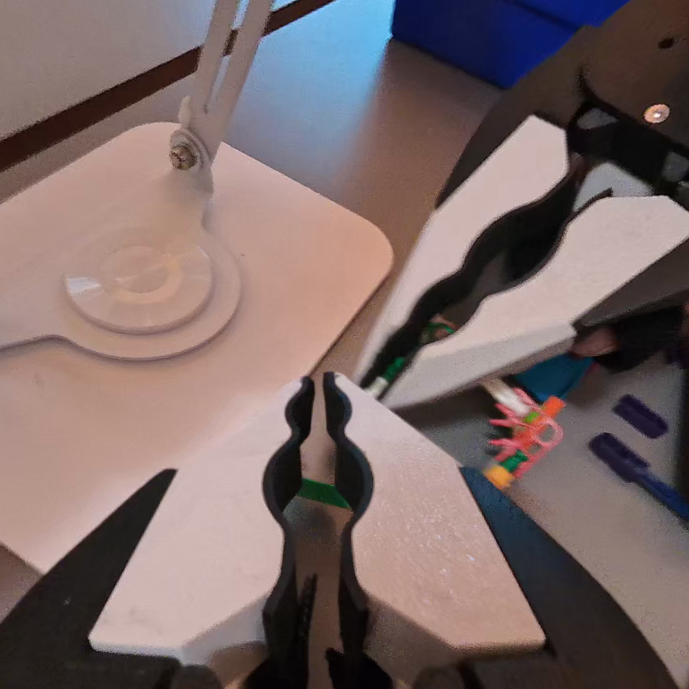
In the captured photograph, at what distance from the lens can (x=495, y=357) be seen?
14.6cm

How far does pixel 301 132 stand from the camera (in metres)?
0.322

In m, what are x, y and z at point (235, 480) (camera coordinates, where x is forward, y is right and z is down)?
(0.087, -0.022, 0.027)

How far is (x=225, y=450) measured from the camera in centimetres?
9.6

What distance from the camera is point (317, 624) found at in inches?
5.66

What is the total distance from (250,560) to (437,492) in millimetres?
37

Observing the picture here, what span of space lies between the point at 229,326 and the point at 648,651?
0.187 meters

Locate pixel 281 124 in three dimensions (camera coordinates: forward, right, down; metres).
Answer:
(0.324, -0.042, -0.133)

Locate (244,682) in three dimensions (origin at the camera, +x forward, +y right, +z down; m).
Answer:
(0.129, -0.032, 0.107)

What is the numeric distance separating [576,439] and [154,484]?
0.638 feet

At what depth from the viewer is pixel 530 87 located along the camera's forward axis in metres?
0.174

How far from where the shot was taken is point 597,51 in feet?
0.541

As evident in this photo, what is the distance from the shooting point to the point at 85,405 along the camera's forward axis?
174mm

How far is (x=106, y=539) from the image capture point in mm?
72

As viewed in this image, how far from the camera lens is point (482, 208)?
163 millimetres
